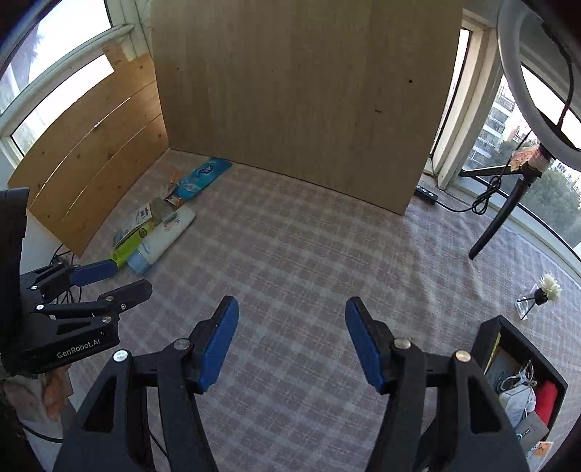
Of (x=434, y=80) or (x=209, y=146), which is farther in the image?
(x=209, y=146)

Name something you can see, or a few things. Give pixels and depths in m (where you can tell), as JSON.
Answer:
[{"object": "blue cap", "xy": [138, 262], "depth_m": 0.296}, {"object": "green tube", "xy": [129, 245], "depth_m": 0.323}, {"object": "small flower ornament", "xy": [545, 291]}, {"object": "black box", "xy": [523, 378]}, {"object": "blue tissue pack", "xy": [202, 176], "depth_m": 0.389}]

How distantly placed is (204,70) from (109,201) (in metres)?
0.350

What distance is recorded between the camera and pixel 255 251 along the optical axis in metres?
0.316

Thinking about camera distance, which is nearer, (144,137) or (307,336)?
(307,336)

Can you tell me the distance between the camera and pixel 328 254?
0.306 meters

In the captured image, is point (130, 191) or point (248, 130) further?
point (130, 191)

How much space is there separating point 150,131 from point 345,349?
0.596 m

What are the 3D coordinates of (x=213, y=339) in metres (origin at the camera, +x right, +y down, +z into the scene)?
(-0.031, 0.039, 0.079)

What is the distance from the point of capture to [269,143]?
349mm

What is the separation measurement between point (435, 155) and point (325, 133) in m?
0.238

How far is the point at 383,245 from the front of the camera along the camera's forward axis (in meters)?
0.306

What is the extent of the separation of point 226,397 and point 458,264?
0.382 meters

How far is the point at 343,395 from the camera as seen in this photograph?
0.698 feet

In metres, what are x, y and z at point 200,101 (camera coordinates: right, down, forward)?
(-0.169, -0.266, 0.336)

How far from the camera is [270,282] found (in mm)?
291

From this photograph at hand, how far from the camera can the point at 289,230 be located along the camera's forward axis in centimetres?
32.9

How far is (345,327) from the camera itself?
0.255 m
